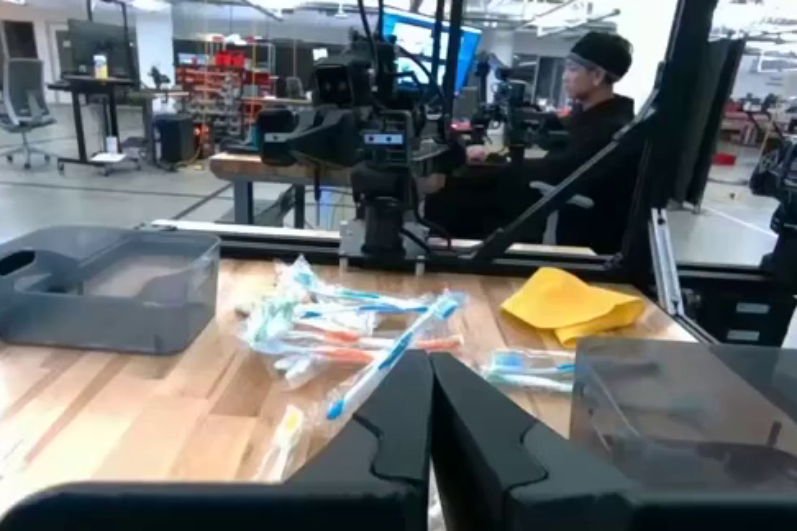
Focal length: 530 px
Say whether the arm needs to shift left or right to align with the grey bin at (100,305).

Looks like left.

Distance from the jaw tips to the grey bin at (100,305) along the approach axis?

Something like 33.9 cm.

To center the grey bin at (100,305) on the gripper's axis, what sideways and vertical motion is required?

Move the gripper 26.1 cm left and 11.5 cm down.

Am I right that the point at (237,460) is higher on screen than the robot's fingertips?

No.

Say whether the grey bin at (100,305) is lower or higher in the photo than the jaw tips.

The grey bin at (100,305) is higher in the photo.

